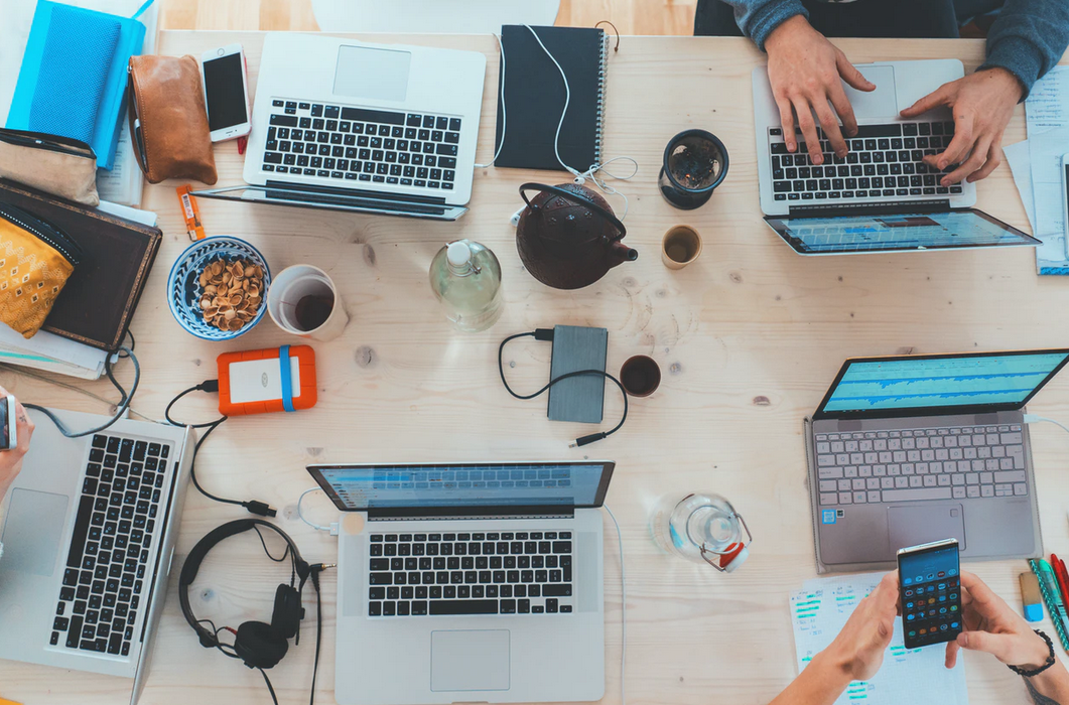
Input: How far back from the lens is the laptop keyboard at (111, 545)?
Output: 923 millimeters
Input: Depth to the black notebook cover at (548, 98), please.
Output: 1039 millimeters
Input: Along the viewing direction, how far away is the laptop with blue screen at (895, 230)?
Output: 956 millimeters
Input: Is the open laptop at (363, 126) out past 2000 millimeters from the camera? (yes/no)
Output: No
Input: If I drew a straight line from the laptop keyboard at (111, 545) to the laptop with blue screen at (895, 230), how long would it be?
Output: 1074 millimeters
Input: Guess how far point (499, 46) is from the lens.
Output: 1053 millimeters
